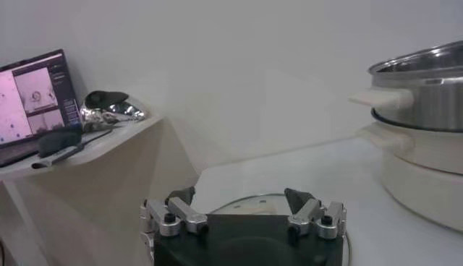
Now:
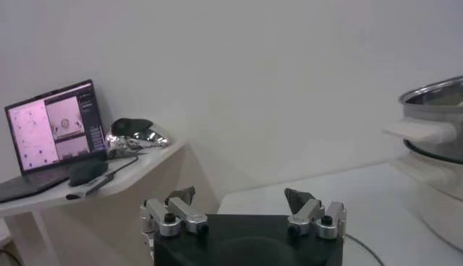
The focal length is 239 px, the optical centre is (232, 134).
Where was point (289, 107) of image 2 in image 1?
[268, 81]
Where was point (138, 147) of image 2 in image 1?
[115, 120]
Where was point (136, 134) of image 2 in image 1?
[111, 106]
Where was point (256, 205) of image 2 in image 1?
[233, 178]
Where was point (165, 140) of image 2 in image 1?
[142, 113]
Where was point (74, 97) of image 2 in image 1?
[45, 69]
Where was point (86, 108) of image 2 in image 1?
[58, 79]
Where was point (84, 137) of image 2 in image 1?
[58, 111]
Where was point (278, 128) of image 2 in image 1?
[257, 102]
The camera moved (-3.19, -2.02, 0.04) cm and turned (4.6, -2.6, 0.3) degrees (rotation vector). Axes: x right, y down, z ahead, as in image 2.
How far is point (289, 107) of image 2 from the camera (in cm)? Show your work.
Same point in image 1: (268, 81)
Lens distortion: small
Without the rotation = (268, 81) rotated by (-4.6, 2.6, -0.3) degrees = (278, 100)
Shift in x = 278 - 289 = -11 px
Pixels from centre = 278 - 232 = 46 px
Depth = (focal length * move right - pixels from centre * move ahead) / shift = (239 * (-3.19) - 46 * 0.04) / (-11) = (-762.41 - 1.84) / (-11) = -764.25 / (-11) = 69.5 cm
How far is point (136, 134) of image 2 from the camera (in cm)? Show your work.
Same point in image 1: (111, 106)
Lens distortion: small
Without the rotation = (111, 106) rotated by (-4.6, 2.6, -0.3) degrees = (125, 126)
Shift in x = 125 - 136 = -11 px
Pixels from centre = 125 - 232 = -107 px
Depth = (focal length * move right - pixels from centre * move ahead) / shift = (239 * (-3.19) - (-107) * 0.04) / (-11) = (-762.41 - (-4.28)) / (-11) = -758.13 / (-11) = 68.9 cm
